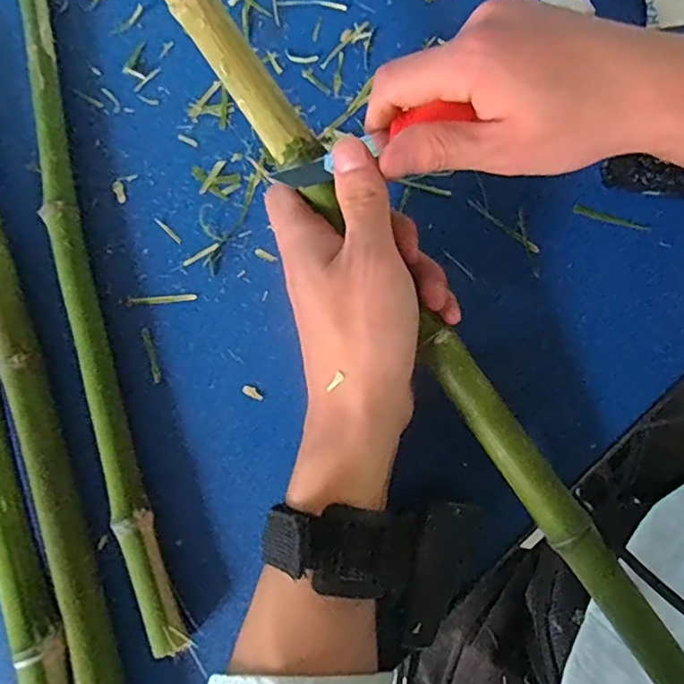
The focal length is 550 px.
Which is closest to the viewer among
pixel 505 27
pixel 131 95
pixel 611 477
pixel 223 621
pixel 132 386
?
pixel 505 27

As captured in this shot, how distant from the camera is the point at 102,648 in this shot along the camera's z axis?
0.288 meters

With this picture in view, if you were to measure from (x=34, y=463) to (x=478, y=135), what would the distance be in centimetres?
27.9

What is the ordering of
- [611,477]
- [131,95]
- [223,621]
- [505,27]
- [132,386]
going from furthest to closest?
[611,477], [131,95], [132,386], [223,621], [505,27]

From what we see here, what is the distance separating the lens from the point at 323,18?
38.0cm

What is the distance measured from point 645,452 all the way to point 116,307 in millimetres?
479

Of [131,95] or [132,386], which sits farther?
[131,95]

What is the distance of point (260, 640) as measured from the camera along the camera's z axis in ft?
0.743

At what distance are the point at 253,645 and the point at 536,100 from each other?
26.0 centimetres

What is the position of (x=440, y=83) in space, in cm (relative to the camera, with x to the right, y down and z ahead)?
(4.7, -12.0, 25.2)

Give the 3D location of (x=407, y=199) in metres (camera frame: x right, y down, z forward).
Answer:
(0.042, -0.088, 0.335)

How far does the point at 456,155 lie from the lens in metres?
0.257

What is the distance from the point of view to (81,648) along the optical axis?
0.936 feet

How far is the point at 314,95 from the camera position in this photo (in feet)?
1.202

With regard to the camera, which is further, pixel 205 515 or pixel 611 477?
pixel 611 477

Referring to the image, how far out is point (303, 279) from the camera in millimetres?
252

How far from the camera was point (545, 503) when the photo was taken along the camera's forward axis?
263 mm

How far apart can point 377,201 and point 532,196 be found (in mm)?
124

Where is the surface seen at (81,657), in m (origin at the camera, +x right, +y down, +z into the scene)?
(-0.125, 0.154, 0.284)

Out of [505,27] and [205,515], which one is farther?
[205,515]

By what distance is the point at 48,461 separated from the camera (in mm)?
311

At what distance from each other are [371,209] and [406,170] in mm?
27

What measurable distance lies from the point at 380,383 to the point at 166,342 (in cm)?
15.4
